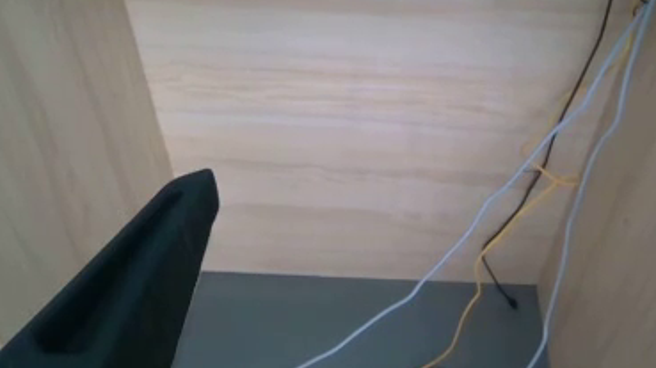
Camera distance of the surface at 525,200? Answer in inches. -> Looks like 42.4 in.
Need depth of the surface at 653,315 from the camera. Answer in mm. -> The surface at 653,315 sits about 736 mm away.
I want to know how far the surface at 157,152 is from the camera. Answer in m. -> It's roughly 1.038 m from the lens.
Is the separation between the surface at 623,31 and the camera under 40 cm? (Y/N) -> N
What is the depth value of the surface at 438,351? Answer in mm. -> The depth is 1141 mm.
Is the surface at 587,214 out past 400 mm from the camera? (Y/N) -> Y
